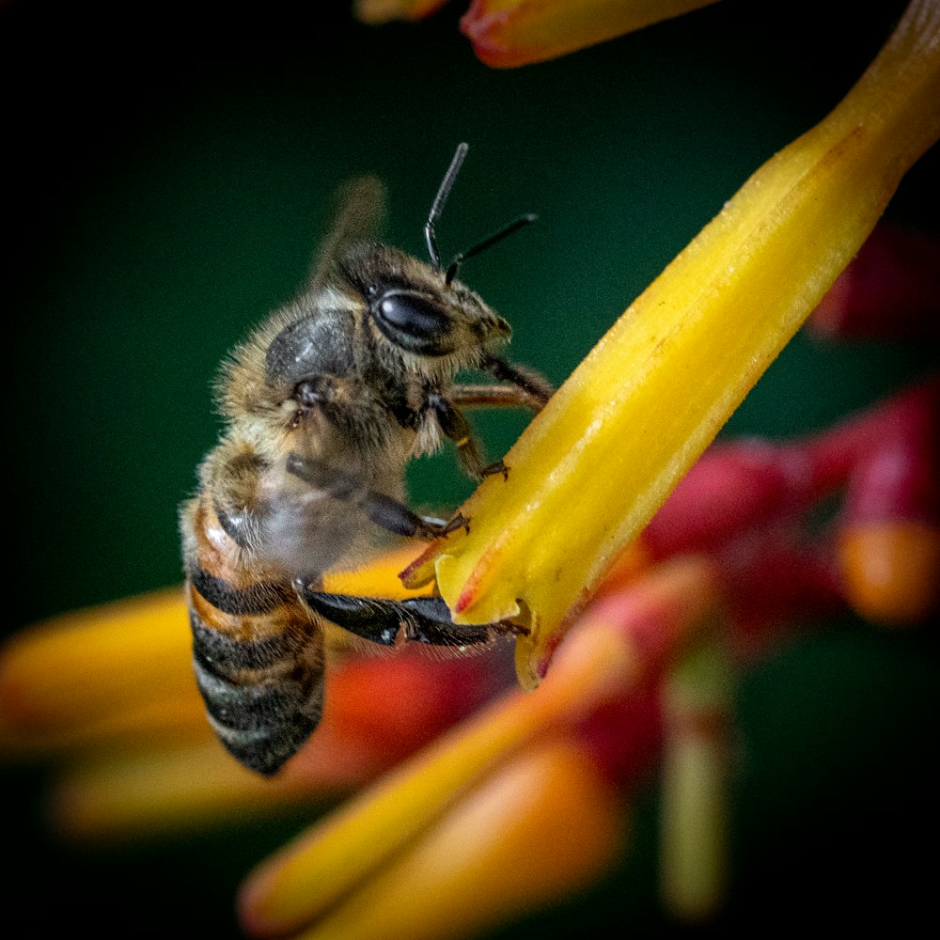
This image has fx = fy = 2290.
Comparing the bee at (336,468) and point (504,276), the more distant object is point (504,276).
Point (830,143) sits 4.8 centimeters from the camera.
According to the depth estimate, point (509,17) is 4.7 centimeters from the camera.
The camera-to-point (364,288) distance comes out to 5.3 centimeters.
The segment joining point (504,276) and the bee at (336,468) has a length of 2.5 centimeters.
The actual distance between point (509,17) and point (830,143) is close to 0.7 centimeters.
